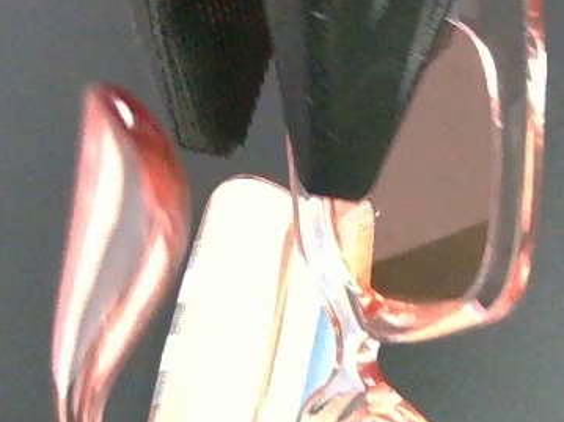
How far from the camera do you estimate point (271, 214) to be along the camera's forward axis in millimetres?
370

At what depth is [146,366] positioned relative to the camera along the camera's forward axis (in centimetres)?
39.0

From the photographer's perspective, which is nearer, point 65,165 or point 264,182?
point 264,182

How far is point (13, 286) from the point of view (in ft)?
1.460

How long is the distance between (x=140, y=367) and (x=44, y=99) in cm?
22.6

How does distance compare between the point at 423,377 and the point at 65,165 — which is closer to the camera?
the point at 423,377

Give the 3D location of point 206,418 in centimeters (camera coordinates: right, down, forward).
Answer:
(-3.5, 9.5, 32.6)

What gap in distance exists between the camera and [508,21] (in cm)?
9.2

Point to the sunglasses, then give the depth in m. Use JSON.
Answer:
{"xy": [454, 148], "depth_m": 0.099}

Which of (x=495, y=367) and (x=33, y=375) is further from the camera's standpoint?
(x=33, y=375)

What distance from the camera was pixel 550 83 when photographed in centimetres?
37.0

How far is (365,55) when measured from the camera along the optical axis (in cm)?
7.6

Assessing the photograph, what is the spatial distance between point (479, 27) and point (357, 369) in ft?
0.206

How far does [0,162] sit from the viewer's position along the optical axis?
19.45 inches

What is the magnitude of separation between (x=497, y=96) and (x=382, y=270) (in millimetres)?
34

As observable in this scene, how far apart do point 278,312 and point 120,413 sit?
10.8 centimetres

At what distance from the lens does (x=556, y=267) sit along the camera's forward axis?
33.3 centimetres

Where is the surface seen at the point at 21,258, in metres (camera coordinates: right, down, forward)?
(-0.170, 0.030, 0.452)
